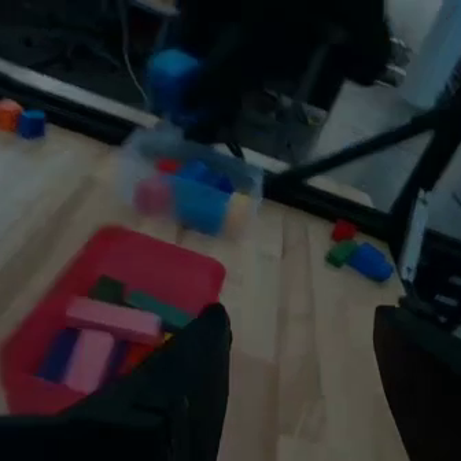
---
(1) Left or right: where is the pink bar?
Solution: Left.
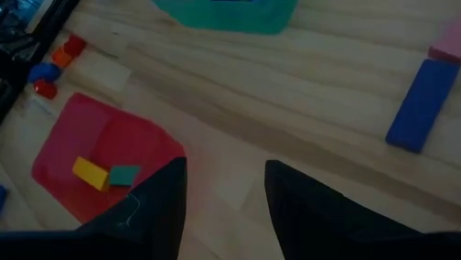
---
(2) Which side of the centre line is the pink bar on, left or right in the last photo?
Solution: Right.
